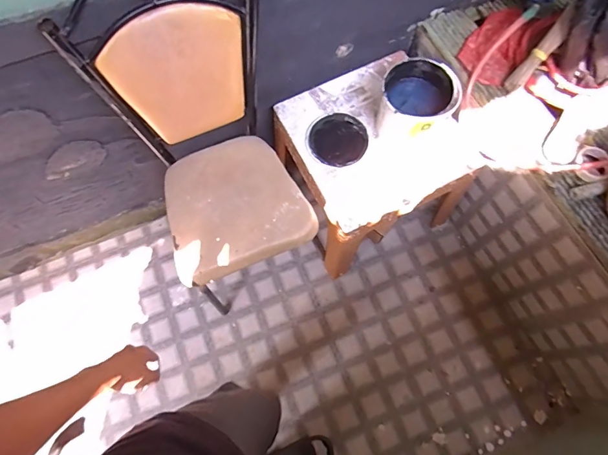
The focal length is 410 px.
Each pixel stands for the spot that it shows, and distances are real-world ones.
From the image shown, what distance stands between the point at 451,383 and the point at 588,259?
0.606 metres

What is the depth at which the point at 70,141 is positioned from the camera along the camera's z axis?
1042 millimetres

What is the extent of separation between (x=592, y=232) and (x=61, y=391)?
43.35 inches

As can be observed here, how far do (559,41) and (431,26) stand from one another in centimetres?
34.0

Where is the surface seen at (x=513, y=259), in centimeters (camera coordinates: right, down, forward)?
(65.2, 9.9, 126.5)

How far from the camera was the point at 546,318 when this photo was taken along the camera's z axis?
124.1 cm

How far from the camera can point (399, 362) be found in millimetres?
1399

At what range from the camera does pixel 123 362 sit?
594 millimetres

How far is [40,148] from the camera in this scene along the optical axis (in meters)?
1.014

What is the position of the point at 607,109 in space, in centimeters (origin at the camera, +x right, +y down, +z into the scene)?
(75.7, -29.4, 101.5)

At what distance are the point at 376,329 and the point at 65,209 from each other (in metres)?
1.105

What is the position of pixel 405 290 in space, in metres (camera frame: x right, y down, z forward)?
(0.364, 0.226, 1.456)

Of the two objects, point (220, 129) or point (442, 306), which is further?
point (442, 306)

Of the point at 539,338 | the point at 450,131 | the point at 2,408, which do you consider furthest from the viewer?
the point at 539,338

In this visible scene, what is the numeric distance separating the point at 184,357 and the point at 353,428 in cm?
61.7

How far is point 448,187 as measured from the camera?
1147 mm

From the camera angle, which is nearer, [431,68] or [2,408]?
[2,408]

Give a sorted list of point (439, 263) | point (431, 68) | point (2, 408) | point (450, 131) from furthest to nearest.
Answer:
point (439, 263) → point (450, 131) → point (431, 68) → point (2, 408)

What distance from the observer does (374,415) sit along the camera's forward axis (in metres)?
1.332

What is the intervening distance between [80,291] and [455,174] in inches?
52.95

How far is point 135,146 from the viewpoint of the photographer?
3.859ft

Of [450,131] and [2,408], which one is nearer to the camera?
[2,408]

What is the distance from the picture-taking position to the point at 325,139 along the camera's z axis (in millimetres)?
1163
